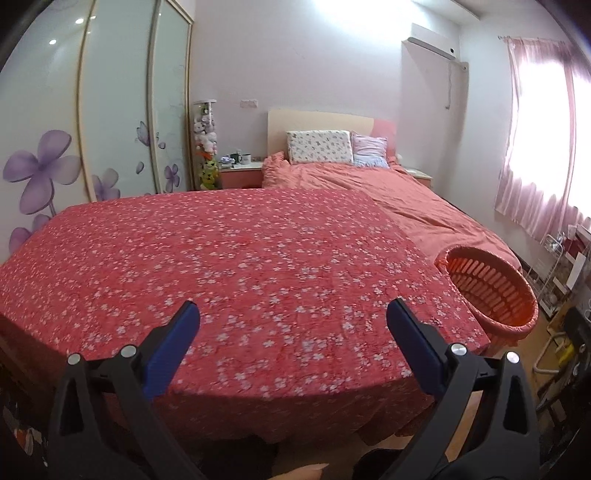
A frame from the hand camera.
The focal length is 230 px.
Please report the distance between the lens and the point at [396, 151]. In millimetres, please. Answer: 2498 mm
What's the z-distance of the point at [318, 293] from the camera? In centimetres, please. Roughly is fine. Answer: 30 cm
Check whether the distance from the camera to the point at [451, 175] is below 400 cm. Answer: yep
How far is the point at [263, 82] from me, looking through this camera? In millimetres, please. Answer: 1967 mm
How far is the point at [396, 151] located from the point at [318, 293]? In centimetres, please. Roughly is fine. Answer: 279 cm
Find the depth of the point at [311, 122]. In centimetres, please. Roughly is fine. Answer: 217 cm
